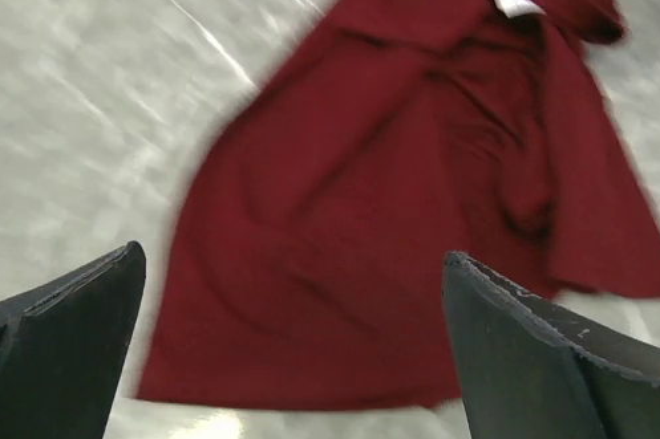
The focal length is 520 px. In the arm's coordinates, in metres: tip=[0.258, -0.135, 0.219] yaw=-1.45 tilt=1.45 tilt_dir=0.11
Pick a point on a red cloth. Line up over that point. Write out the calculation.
Red cloth: pixel (433, 124)
Spot straight below the gripper: (287, 403)
Gap right in the picture ≈ 0.111 m
Gap up in the picture ≈ 0.214 m
Picture right, in the arm's axes = (cos(yaw), sin(yaw)) = (cos(-1.45), sin(-1.45)) = (0.121, -0.993)
Picture up, in the arm's axes = (-sin(yaw), cos(yaw)) = (0.993, 0.121)
Move = gap right × picture right + gap up × picture up = 0.111 × (0.121, -0.993) + 0.214 × (0.993, 0.121) = (0.226, -0.084) m
Target = tip + move = (0.258, -0.135) + (0.226, -0.084) = (0.484, -0.219) m
Length of the move = √(0.226² + (-0.084)²) = 0.241 m
Lined up already (within 0.02 m)? 0.241 ≥ 0.02, so no
